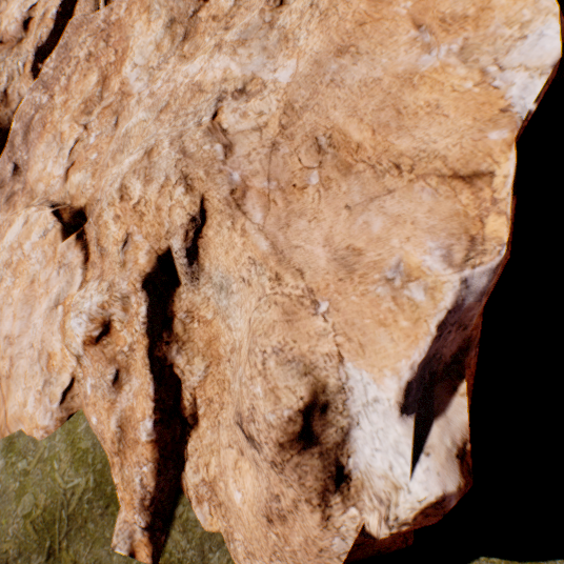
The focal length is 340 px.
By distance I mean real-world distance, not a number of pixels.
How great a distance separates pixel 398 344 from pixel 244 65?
15978mm

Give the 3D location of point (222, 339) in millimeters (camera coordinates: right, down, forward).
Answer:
(-2626, 2461, 14680)

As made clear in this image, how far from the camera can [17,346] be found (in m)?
18.8

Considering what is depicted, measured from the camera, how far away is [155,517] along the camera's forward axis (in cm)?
1454

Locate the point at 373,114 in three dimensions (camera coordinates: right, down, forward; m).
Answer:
(3.77, -7.03, 13.92)

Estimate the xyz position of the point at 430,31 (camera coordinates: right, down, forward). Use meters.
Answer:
(5.88, -9.98, 13.18)

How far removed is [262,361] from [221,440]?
5.06 m

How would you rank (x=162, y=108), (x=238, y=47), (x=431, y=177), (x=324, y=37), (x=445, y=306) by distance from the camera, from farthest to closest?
1. (x=162, y=108)
2. (x=238, y=47)
3. (x=324, y=37)
4. (x=431, y=177)
5. (x=445, y=306)

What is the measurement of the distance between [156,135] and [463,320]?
17088mm

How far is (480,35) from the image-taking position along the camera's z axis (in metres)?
12.7

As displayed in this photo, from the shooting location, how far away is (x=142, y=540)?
1446 cm

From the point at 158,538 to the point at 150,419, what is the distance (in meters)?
4.81

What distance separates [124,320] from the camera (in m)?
15.7

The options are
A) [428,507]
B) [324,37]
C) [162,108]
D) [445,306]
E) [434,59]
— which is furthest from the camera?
[162,108]

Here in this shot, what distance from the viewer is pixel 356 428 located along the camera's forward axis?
11.0 meters

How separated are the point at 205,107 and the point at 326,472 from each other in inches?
677

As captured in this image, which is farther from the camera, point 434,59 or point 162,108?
point 162,108

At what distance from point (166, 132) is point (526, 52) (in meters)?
15.8

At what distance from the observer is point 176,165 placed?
1538cm

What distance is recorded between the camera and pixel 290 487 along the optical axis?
1134cm

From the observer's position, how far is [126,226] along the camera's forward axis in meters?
15.9

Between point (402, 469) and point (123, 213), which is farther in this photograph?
point (123, 213)
